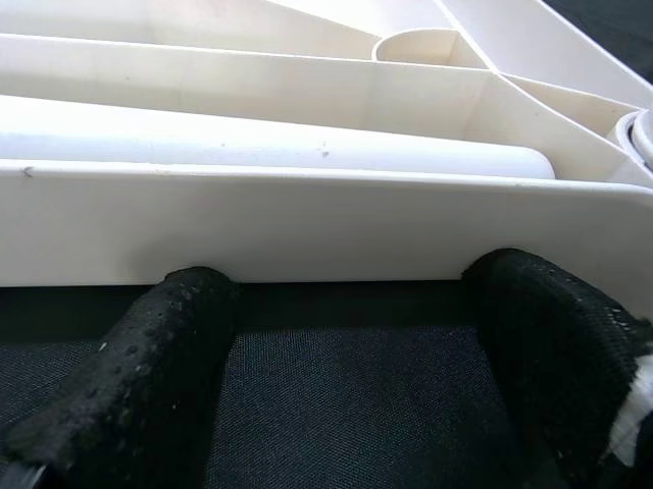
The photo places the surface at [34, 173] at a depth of 2.5 in.
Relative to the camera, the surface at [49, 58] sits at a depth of 4.3 in.
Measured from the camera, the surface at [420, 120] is 5.1 in away.
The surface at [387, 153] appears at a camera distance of 3.7 in.
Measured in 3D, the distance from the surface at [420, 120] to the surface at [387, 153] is 1.7 in.
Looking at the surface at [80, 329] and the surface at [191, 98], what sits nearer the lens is the surface at [80, 329].
